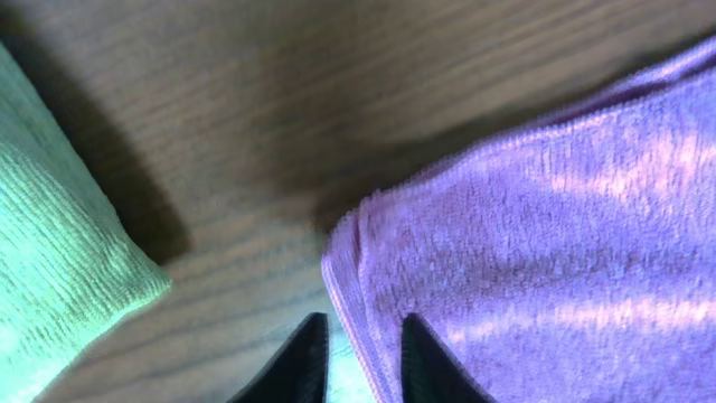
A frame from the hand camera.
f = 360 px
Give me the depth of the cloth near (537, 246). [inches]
Roughly 6.1 in from the viewpoint.
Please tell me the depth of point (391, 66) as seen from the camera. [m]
I'd estimate 0.158 m.
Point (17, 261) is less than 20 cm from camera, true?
Yes
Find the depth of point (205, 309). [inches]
Roughly 6.5 in.
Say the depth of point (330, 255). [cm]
Close to 15.9 cm.
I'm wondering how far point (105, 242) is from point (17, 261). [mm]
Close to 24 mm.
